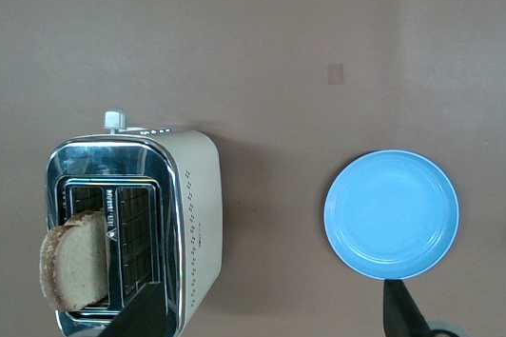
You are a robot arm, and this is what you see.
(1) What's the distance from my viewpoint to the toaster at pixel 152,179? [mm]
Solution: 393 millimeters
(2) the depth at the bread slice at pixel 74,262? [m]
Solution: 0.384 meters
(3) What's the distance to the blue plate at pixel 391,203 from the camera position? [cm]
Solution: 56.0 centimeters
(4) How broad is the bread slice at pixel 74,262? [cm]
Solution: 7.0 centimeters
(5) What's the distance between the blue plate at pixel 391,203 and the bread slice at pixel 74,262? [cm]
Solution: 41.6 centimeters
